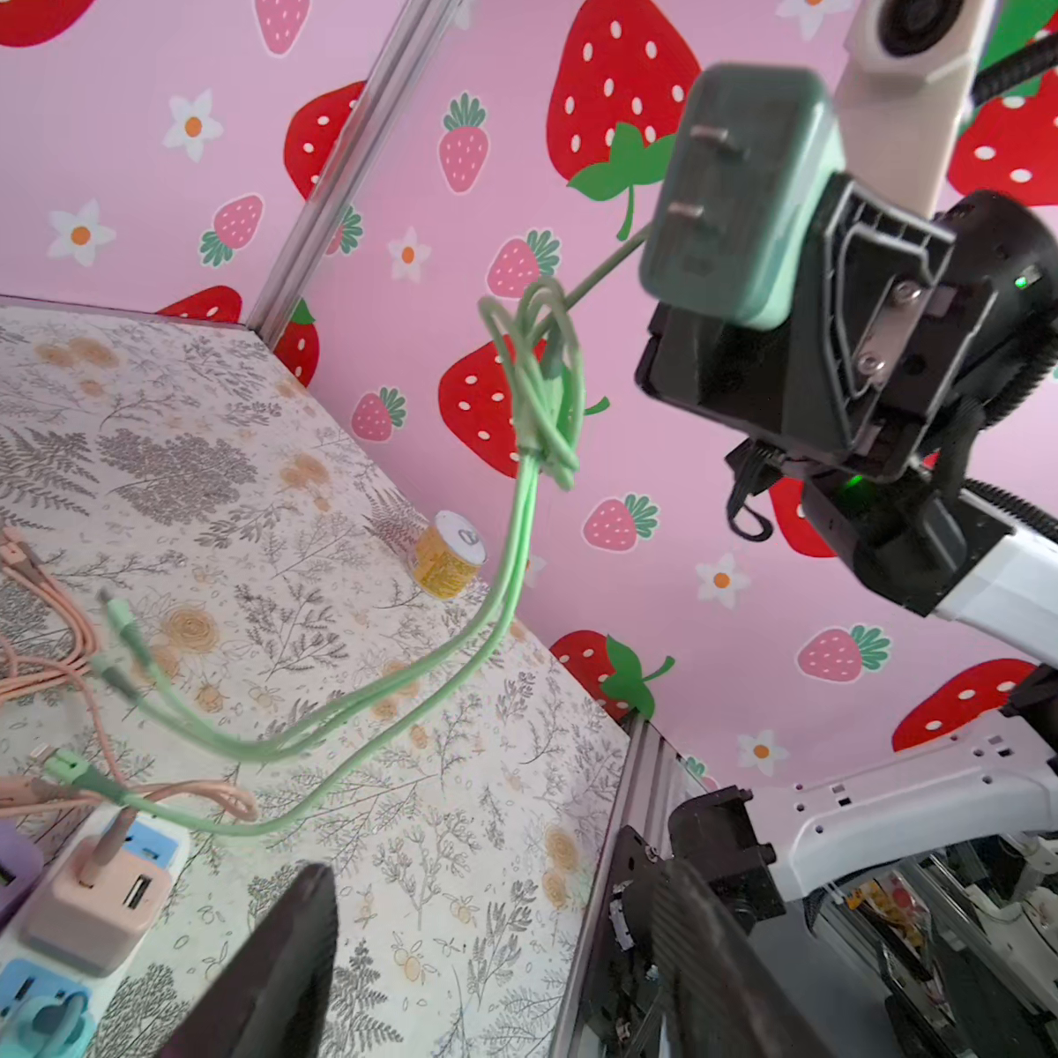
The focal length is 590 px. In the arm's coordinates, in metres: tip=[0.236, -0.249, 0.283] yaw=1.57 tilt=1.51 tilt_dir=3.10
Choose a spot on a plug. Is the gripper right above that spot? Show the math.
Plug: at (741, 201)
Going straight down, the gripper lands: below the picture
Offset right in the picture ~ -0.009 m
Offset up in the picture ~ 0.082 m
Picture right, in the arm's axes = (cos(yaw), sin(yaw)) = (cos(1.57), sin(1.57)) = (0.001, 1.000)
Picture up, in the arm's axes = (-sin(yaw), cos(yaw)) = (-1.000, 0.001)
Move = offset right * picture right + offset up * picture up = -0.009 * (0.001, 1.000) + 0.082 * (-1.000, 0.001) = (-0.082, -0.009) m
Target = tip + move = (0.236, -0.249) + (-0.082, -0.009) = (0.154, -0.258) m
Distance to move = sqrt((-0.082)**2 + (-0.009)**2) = 0.082 m
Lined up (within 0.02 m)? 0.082 >= 0.02, so no
